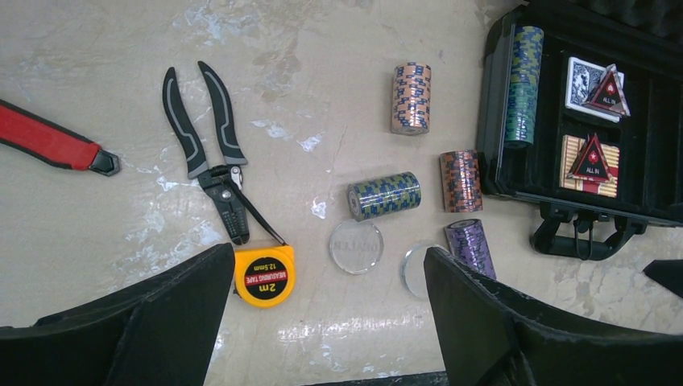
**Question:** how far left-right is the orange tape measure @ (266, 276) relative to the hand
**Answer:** Left: 0.067 m

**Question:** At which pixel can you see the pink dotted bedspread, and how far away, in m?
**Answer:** Not in this picture

